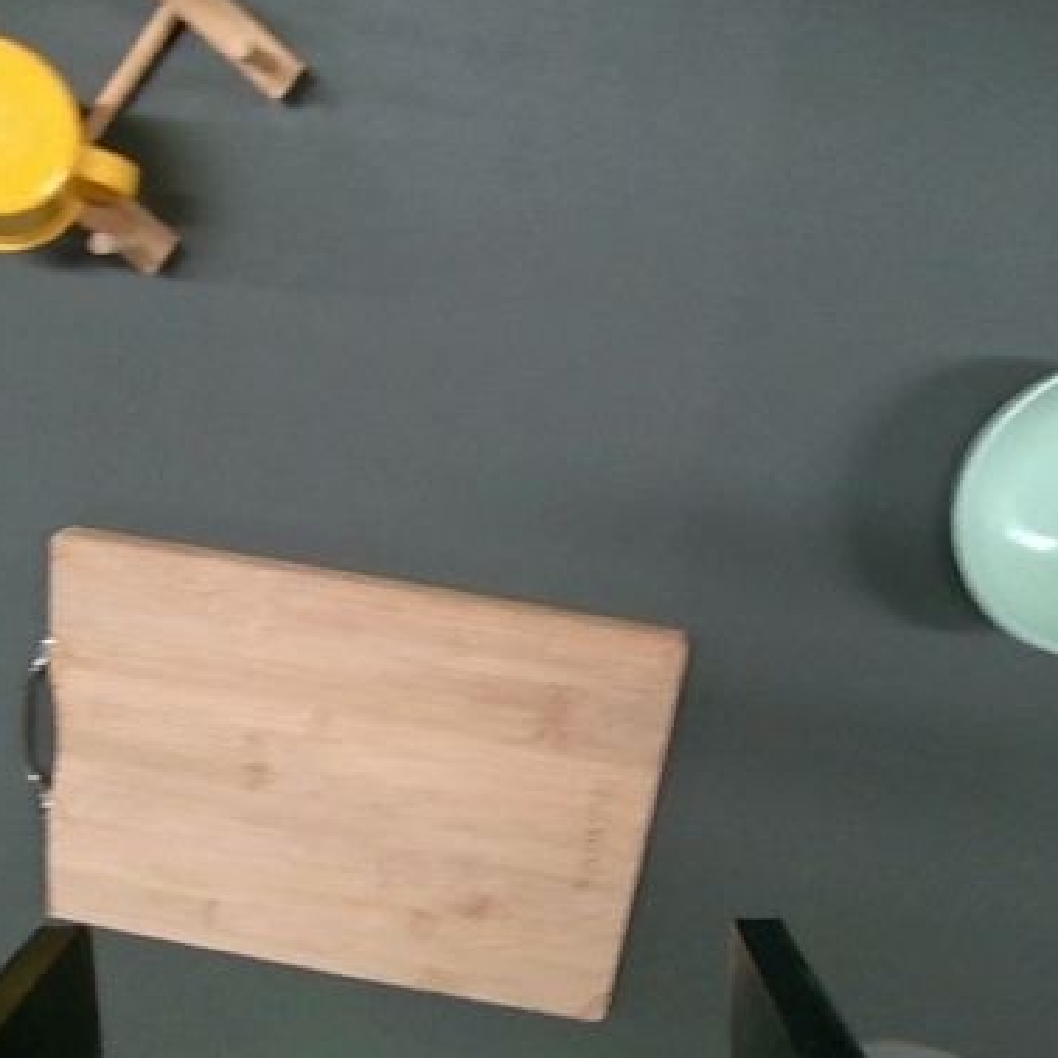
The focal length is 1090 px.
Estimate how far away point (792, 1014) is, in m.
0.12
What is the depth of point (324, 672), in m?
0.57
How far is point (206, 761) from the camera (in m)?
0.60
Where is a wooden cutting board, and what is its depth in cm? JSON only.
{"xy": [352, 770], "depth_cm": 58.8}
